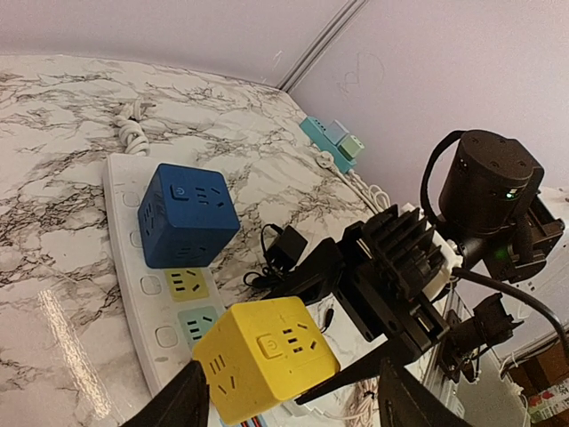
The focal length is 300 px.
[request] am i right that the white power strip at (124, 222) is further from camera than the spot at pixel (357, 350)
True or false?
[reply] False
[request] Any idea how far the white power strip at (124, 222) is from the spot at pixel (413, 253)? Measure in inches.
[reply] 8.6
[request] How far is the spot at pixel (460, 188) from the spot at pixel (319, 77)? Measure in inches.
[reply] 28.4
